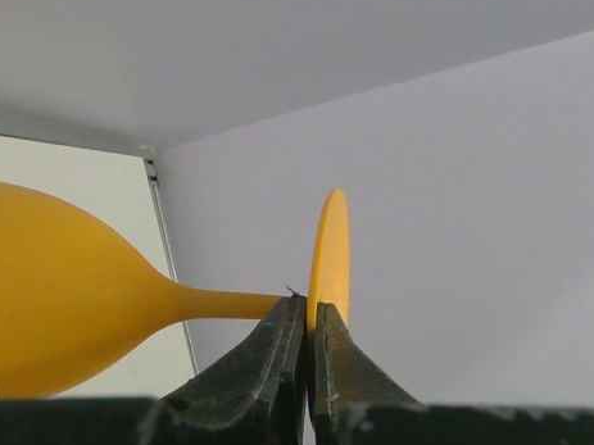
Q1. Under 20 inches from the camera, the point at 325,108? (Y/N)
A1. N

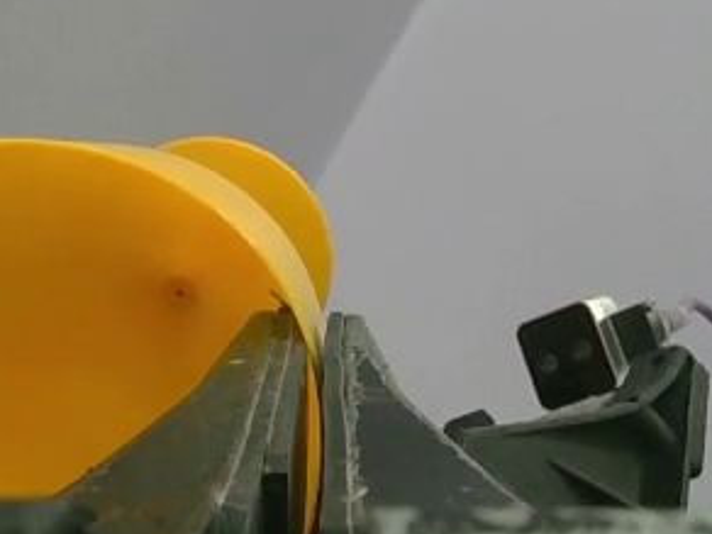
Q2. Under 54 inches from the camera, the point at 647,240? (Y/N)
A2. Y

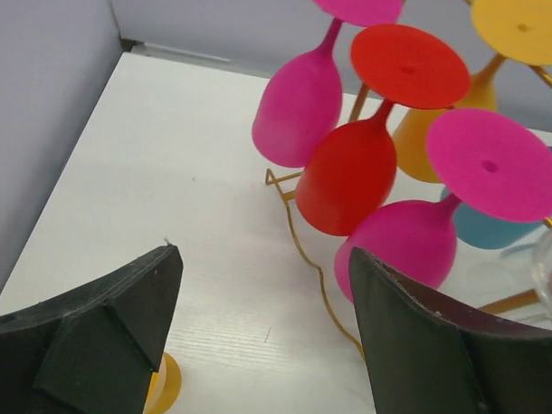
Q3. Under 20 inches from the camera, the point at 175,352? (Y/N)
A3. Y

